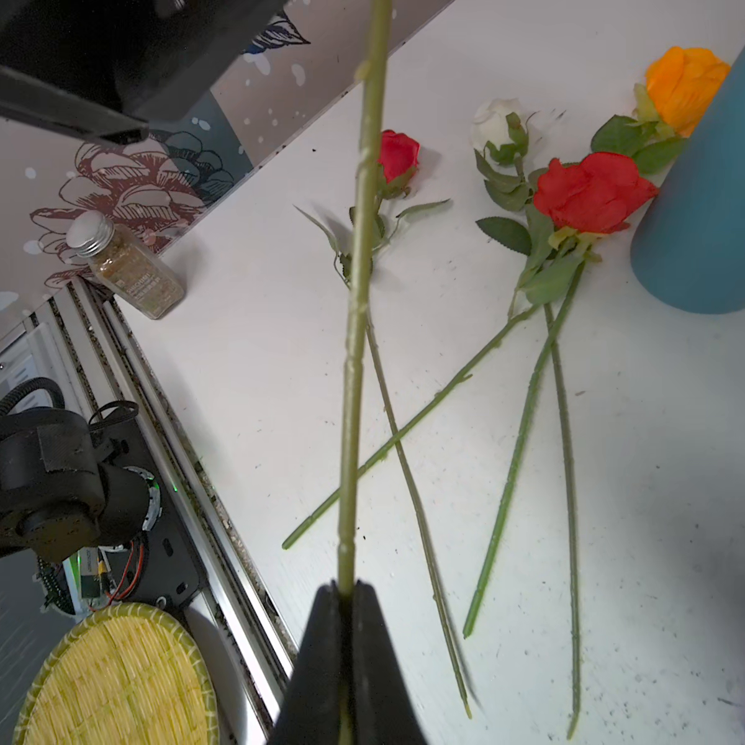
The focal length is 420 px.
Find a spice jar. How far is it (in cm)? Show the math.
Pixel: (129, 274)
Edges: (105, 284), (142, 244)
Size in the image = sqrt((142 - 105)^2 + (284 - 244)^2) = 54 px
Physical size ≈ 5.3 cm
Distance = focal length * physical size / size in the image = 420 * 5.3 / 54 = 41.2 cm
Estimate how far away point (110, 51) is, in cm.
9.9
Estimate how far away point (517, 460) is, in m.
0.317
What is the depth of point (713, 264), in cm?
27.8
